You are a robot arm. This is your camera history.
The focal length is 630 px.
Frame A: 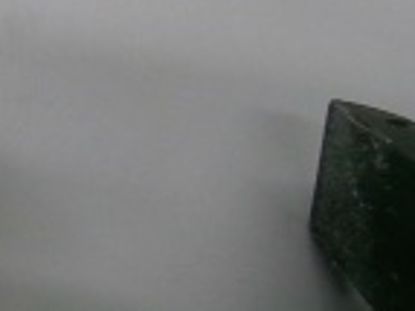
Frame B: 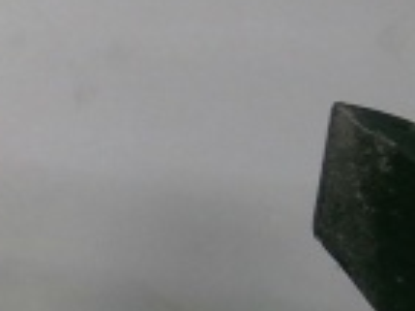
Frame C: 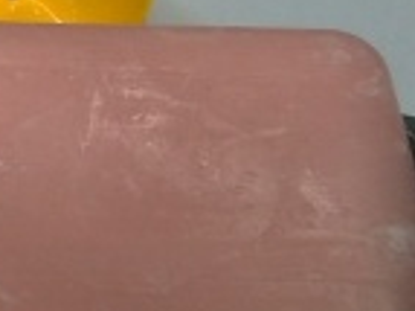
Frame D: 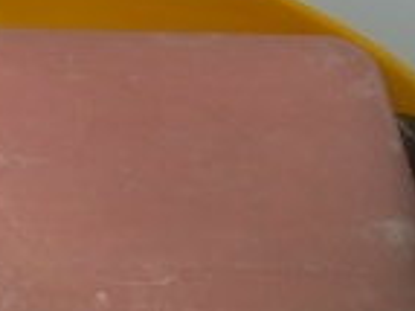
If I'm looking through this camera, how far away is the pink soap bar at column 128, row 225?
Around 2.9 inches.
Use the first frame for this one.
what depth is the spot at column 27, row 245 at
Around 4.1 inches.
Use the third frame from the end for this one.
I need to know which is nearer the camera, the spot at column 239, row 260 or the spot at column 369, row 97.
The spot at column 239, row 260.
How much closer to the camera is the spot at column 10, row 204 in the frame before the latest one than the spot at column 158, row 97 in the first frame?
1.9 inches.
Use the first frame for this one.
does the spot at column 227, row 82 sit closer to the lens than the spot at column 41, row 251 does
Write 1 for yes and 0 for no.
0
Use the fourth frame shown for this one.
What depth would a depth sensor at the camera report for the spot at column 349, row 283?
Around 3.1 inches.
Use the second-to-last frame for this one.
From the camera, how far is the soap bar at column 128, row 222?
Around 2.9 inches.
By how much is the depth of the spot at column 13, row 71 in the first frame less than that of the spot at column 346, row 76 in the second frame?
3.2 inches.
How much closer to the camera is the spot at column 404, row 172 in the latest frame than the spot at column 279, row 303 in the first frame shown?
0.9 inches.
